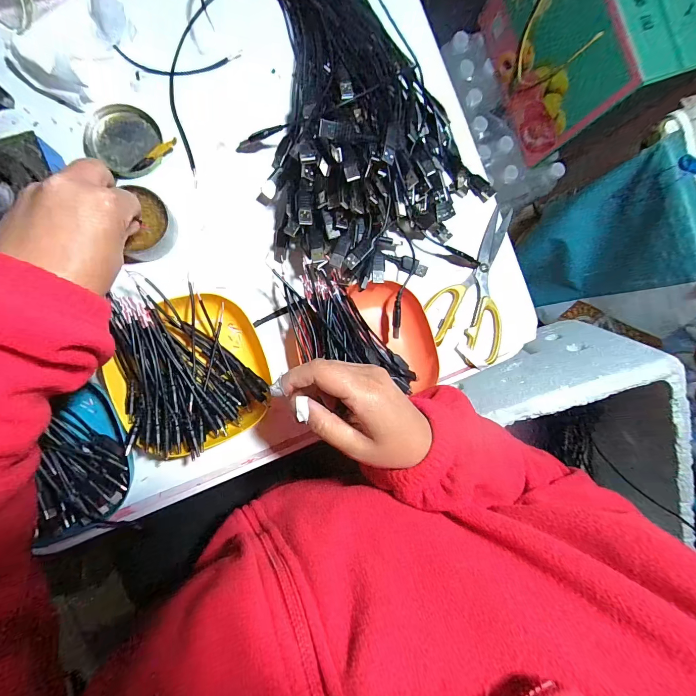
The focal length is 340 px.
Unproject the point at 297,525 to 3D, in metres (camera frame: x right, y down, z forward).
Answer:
(-0.042, 0.148, 0.282)

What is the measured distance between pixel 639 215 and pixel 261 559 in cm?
61.5

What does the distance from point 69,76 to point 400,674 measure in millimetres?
516

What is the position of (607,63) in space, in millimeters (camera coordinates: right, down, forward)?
(390, -427, 507)

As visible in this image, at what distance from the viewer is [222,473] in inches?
13.63

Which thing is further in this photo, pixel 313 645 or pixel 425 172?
pixel 425 172

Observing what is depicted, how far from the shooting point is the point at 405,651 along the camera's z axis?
0.608 ft

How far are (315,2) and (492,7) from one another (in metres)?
0.53

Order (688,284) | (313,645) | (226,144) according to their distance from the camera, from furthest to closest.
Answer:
(688,284) > (226,144) > (313,645)

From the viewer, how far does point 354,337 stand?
1.107 feet

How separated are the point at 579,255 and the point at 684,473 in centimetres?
36.3

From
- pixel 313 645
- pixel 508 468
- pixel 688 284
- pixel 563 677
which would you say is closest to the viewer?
pixel 563 677

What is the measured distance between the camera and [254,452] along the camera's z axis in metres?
0.35

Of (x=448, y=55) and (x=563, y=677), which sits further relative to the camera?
(x=448, y=55)

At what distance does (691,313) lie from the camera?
1.466ft

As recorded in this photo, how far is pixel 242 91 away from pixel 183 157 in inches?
3.79

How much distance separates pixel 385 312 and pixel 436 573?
24.1cm

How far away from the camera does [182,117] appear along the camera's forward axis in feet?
1.12

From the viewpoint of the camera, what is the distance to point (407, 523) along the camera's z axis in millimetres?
262

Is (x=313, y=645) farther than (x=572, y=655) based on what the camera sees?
Yes

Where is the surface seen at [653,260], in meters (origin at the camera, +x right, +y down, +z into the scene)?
(0.423, -0.121, 0.467)

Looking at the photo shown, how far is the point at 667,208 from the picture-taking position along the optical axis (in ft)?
1.40

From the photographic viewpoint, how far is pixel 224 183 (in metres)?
0.35
